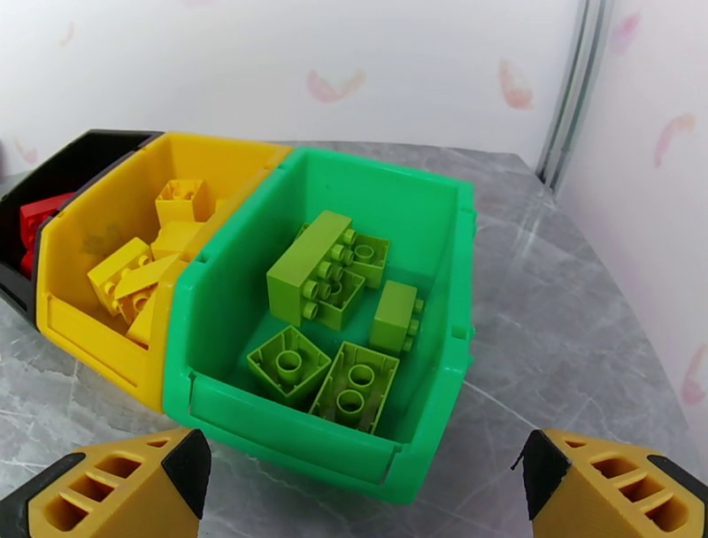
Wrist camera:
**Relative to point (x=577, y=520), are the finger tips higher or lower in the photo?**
higher

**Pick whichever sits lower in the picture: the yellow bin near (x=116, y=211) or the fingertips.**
the fingertips

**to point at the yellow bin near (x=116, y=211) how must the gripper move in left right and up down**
0.173 m to the left and 0.023 m up

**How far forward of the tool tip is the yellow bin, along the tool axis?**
roughly 0.151 m

